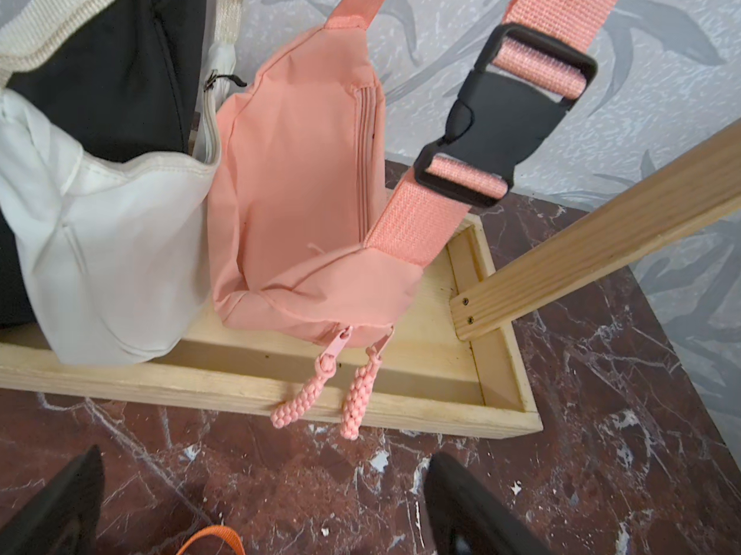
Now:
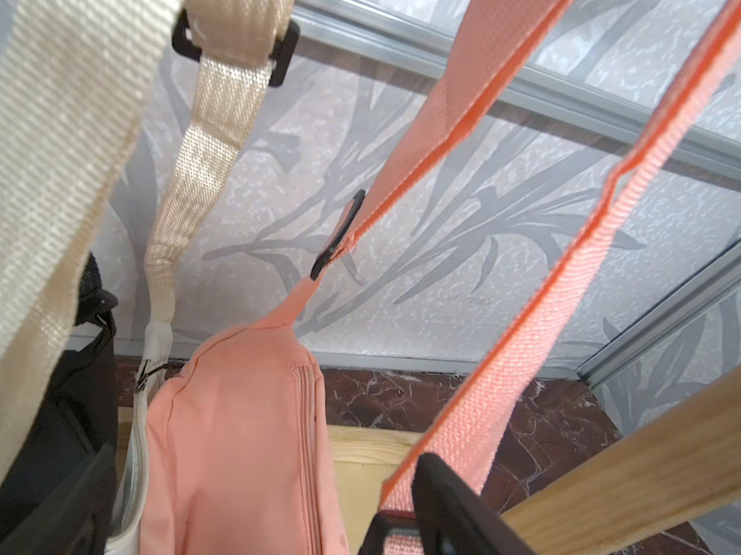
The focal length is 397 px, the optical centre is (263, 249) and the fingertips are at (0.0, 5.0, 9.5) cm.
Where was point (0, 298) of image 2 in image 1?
out of view
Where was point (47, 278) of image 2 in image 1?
out of view
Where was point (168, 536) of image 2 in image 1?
[234, 216]
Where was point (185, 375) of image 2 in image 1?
[251, 90]
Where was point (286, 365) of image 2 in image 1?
[349, 87]
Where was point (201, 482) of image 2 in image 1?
[259, 193]
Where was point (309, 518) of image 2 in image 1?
[359, 211]
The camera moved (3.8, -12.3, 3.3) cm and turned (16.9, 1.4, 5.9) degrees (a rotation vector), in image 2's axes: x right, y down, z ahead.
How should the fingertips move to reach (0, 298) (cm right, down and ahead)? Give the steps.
In image 1: out of view, so can't triangulate
Depth by eye ≈ 7.7 cm
Right of the camera = (x - centre x) * depth / focal length = (0 - 263) * 7.7 / 397 = -5.1 cm
Down from the camera = (y - centre y) * depth / focal length = (298 - 249) * 7.7 / 397 = 1.0 cm
From the fingertips = (right, down, depth) - fingertips = (-5.1, 1.0, 7.7) - (0.0, 5.0, 9.5) = (-5.1, -4.0, -1.8) cm
Between the fingers? no
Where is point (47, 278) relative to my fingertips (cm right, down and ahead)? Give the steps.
In image 1: out of view, so can't triangulate
Depth by eye ≈ 7.7 cm
Right of the camera = (x - centre x) * depth / focal length = (47 - 263) * 7.7 / 397 = -4.2 cm
Down from the camera = (y - centre y) * depth / focal length = (278 - 249) * 7.7 / 397 = 0.6 cm
From the fingertips = (right, down, depth) - fingertips = (-4.2, 0.6, 7.7) - (0.0, 5.0, 9.5) = (-4.2, -4.4, -1.8) cm
Between the fingers? no
